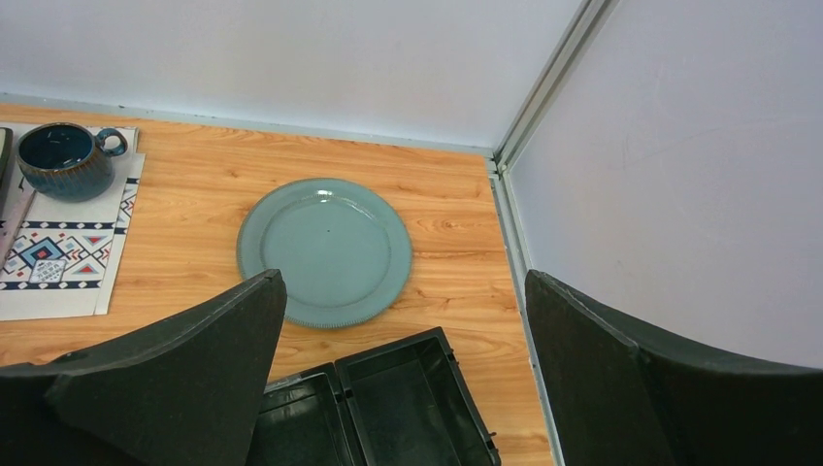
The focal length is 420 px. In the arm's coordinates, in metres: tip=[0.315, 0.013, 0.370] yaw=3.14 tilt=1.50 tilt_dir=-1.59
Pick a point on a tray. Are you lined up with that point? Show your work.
Tray: at (415, 416)
Where the gripper would land if it went straight down: (326, 440)
Offset right in the image ≈ 0.096 m
Offset up in the image ≈ 0.027 m
Image right, in the arm's axes = (cos(yaw), sin(yaw)) = (cos(3.14), sin(3.14)) = (-1.000, 0.002)
Image up, in the arm's axes = (-sin(yaw), cos(yaw)) = (-0.002, -1.000)
Move = offset right × image right + offset up × image up = 0.096 × (-1.000, 0.002) + 0.027 × (-0.002, -1.000) = (-0.096, -0.027) m
Target = tip + move = (0.315, 0.013) + (-0.096, -0.027) = (0.219, -0.014) m
Length of the move = √((-0.096)² + (-0.027)²) = 0.100 m
Lined up (within 0.02 m)? 0.100 ≥ 0.02, so no
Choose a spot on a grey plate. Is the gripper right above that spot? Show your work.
Grey plate: at (321, 230)
Where the gripper would land if it went straight down: (326, 440)
Offset right in the image ≈ -0.035 m
Offset up in the image ≈ 0.253 m
Image right, in the arm's axes = (cos(yaw), sin(yaw)) = (cos(3.14), sin(3.14)) = (-1.000, 0.002)
Image up, in the arm's axes = (-sin(yaw), cos(yaw)) = (-0.002, -1.000)
Move = offset right × image right + offset up × image up = -0.035 × (-1.000, 0.002) + 0.253 × (-0.002, -1.000) = (0.034, -0.253) m
Target = tip + move = (0.315, 0.013) + (0.034, -0.253) = (0.349, -0.240) m
Length of the move = √(0.034² + (-0.253)²) = 0.255 m
Lined up (within 0.02 m)? 0.255 ≥ 0.02, so no
